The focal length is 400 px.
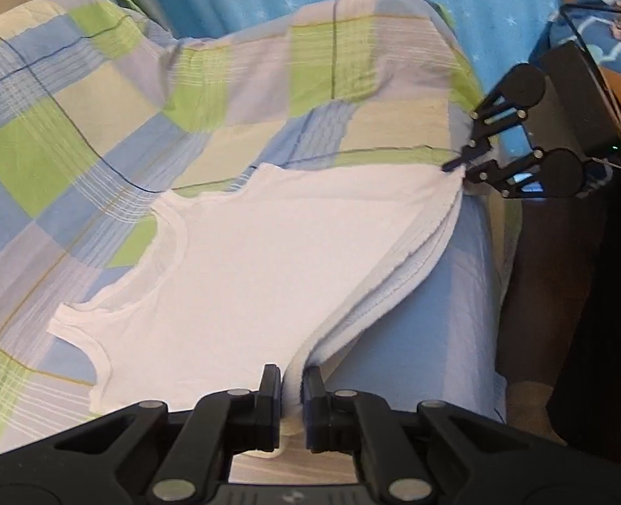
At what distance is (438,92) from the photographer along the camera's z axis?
1.972ft

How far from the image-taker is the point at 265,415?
10.1 cm

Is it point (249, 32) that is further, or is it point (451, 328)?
point (249, 32)

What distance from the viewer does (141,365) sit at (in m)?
0.335

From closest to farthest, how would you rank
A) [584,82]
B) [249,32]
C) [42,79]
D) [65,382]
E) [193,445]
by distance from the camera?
[193,445]
[584,82]
[65,382]
[42,79]
[249,32]

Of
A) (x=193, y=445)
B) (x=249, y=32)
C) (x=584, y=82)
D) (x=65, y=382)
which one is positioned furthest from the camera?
(x=249, y=32)

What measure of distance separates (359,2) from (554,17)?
45.6 cm

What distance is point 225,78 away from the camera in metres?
0.702

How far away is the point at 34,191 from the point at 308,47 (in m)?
0.499

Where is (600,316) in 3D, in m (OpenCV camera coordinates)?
(0.355, 0.071, 0.397)

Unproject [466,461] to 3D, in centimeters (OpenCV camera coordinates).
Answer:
(3.0, 3.8, 6.4)

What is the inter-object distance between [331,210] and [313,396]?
316mm

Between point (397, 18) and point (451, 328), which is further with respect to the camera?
point (397, 18)

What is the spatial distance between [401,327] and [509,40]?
779mm

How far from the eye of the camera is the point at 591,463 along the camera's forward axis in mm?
56

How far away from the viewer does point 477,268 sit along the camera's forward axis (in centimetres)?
33.7

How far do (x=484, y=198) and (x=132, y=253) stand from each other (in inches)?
17.73

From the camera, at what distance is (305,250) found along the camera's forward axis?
38.1cm

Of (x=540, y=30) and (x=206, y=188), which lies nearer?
(x=206, y=188)

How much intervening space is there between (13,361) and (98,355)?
0.151 meters

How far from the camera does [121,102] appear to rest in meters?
0.650

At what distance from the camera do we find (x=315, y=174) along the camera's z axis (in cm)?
48.2

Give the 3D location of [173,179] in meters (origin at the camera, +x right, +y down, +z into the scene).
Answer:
(-0.228, -0.125, 0.648)
